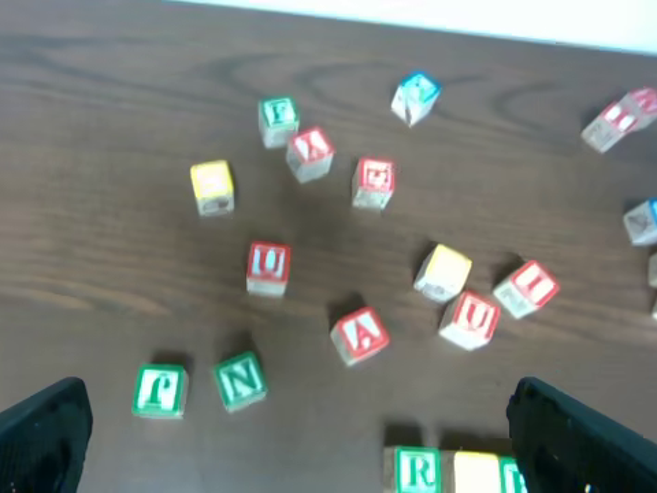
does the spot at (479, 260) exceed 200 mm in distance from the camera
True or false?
true
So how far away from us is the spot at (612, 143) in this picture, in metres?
0.456
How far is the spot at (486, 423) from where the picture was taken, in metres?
0.339
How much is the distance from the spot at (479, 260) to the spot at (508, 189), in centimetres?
8.5
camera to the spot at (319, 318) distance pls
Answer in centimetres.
35.1
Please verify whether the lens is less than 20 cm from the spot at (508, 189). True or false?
false
